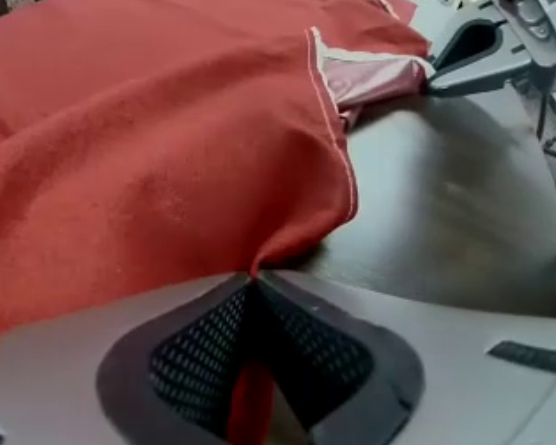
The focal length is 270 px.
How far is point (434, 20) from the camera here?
440 millimetres

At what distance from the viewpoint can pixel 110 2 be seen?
27.4 centimetres

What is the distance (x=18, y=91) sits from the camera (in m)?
0.171

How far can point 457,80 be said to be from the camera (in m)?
0.189

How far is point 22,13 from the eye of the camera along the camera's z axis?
238 millimetres

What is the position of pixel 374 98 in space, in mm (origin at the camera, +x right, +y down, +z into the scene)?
(92, -109, 221)

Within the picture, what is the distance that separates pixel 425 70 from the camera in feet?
0.722

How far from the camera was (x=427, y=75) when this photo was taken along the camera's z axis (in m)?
0.221

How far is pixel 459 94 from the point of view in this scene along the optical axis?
19.9cm

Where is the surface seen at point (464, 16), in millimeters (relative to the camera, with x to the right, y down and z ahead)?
(188, -179, 177)

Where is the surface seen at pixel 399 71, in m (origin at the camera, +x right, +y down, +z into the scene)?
(0.125, -0.141, 0.224)

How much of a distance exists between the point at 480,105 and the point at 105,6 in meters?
0.554

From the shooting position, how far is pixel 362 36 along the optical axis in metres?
0.285
